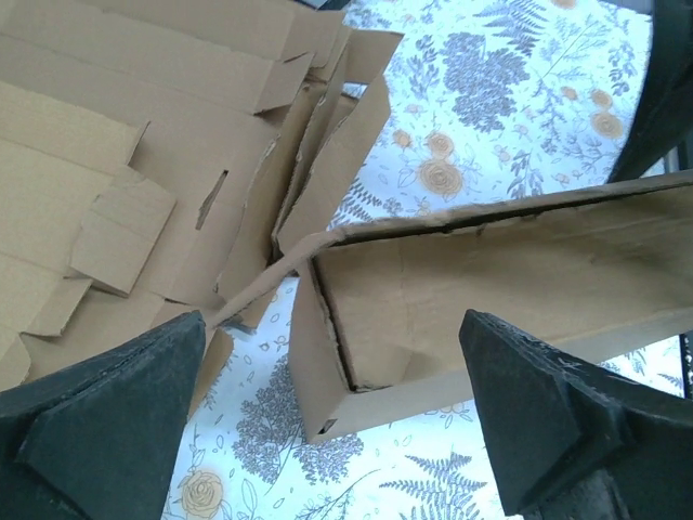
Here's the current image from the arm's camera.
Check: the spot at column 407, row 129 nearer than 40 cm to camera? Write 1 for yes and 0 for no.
0
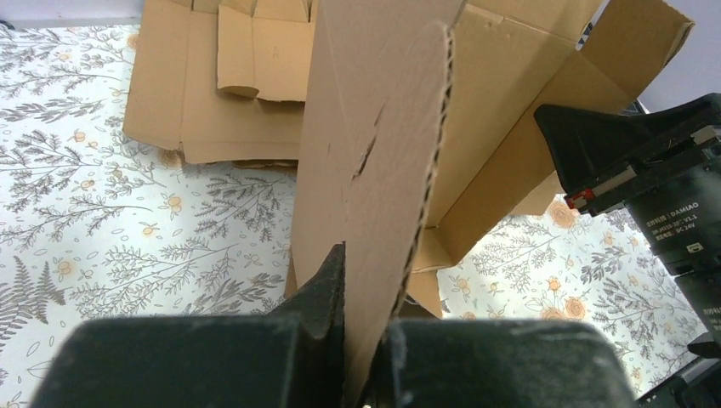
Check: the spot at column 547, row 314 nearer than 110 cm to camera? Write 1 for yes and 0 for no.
1
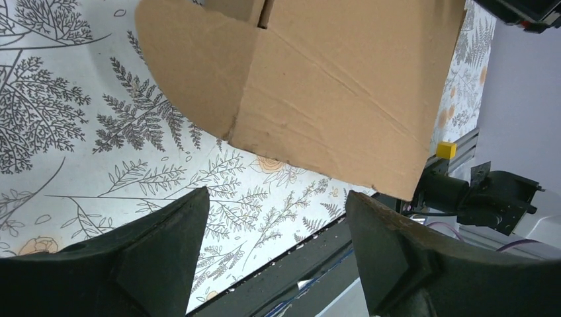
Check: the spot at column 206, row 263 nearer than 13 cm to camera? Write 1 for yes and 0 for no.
0
